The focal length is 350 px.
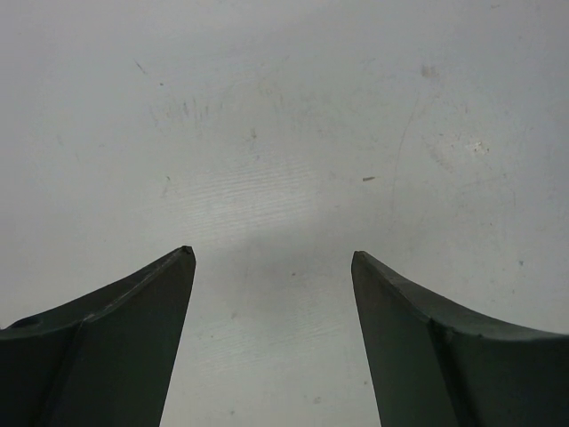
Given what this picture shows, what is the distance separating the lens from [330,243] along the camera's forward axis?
1.163ft

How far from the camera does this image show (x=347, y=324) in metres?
0.355

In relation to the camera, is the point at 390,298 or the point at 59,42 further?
the point at 59,42

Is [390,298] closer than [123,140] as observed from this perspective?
Yes

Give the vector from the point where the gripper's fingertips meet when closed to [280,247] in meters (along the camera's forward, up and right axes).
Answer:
(0.203, -0.013, 0.003)

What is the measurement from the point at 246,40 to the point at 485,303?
367 mm

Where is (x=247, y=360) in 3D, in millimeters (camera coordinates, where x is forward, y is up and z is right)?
(350, -144, -35)

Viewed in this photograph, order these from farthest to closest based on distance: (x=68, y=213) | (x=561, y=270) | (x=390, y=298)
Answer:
(x=561, y=270)
(x=68, y=213)
(x=390, y=298)

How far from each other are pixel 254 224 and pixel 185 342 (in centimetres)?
13.7

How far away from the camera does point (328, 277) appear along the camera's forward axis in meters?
0.354

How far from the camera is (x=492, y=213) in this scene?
0.363 metres

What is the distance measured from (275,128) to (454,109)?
0.189 metres

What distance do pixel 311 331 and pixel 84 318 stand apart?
300 mm

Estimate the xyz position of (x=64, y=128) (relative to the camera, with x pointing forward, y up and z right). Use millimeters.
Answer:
(344, 88, -217)

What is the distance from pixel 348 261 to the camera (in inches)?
13.98

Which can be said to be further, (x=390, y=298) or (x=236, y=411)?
(x=236, y=411)

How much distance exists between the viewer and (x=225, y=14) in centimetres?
35.2

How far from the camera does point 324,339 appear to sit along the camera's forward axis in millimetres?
353

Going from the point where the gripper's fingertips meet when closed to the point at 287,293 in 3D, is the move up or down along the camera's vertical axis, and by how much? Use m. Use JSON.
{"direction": "down", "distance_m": 0.059}

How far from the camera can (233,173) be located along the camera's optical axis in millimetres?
351

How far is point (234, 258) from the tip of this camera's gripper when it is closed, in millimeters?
207

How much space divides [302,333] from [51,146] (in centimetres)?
31.2

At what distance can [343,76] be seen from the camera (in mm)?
357

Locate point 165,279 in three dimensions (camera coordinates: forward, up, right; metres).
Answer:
(0.117, -0.021, -0.039)

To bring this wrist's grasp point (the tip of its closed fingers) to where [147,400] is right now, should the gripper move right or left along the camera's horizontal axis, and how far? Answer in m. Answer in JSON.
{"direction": "left", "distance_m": 0.035}

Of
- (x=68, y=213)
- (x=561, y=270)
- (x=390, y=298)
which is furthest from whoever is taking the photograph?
(x=561, y=270)

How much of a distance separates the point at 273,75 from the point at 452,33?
0.195 m
